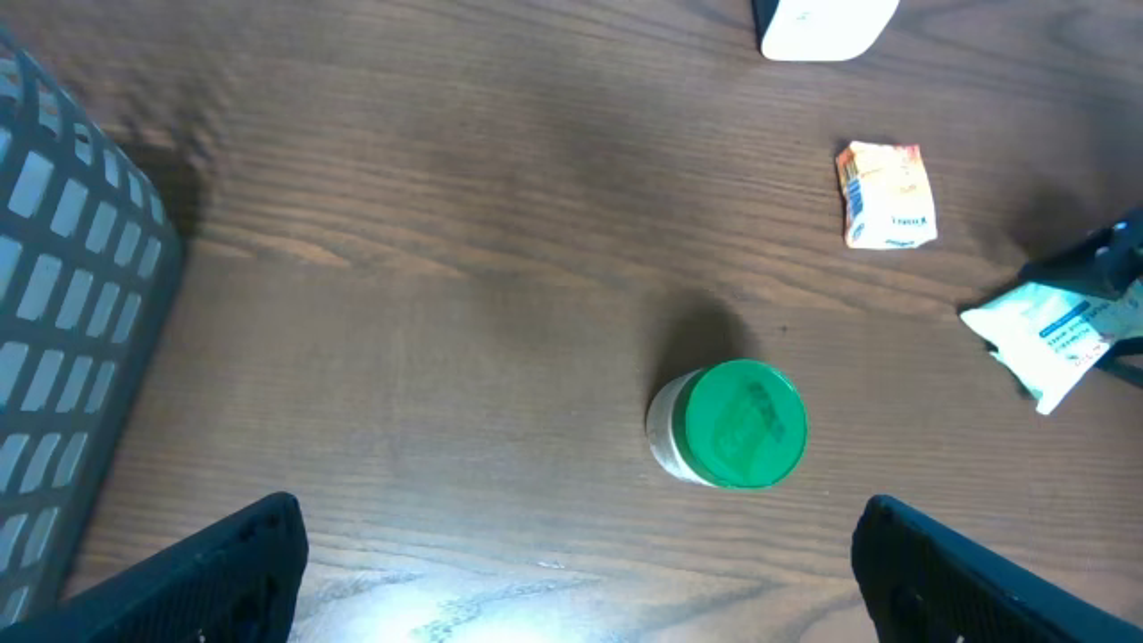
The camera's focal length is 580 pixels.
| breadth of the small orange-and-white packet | 5.5 cm. |
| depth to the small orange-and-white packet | 39.3 cm. |
